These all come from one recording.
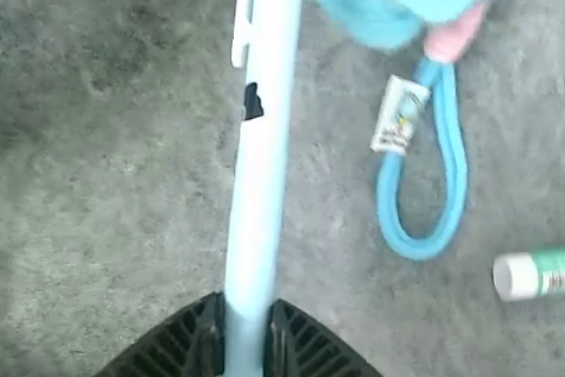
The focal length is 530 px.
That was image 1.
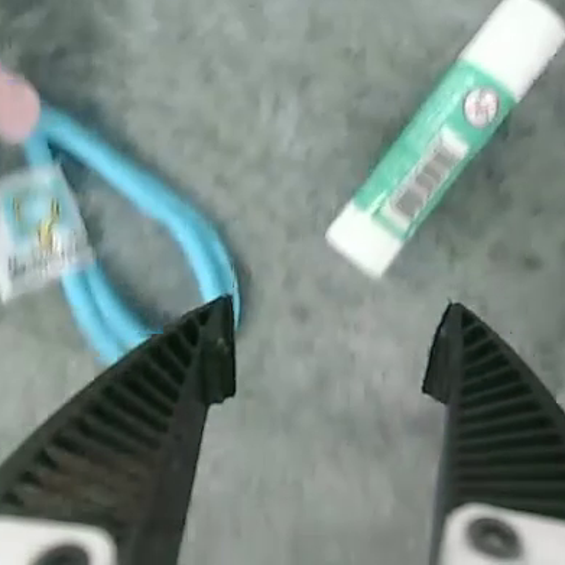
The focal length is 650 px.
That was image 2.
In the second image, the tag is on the left.
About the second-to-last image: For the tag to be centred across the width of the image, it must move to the left.
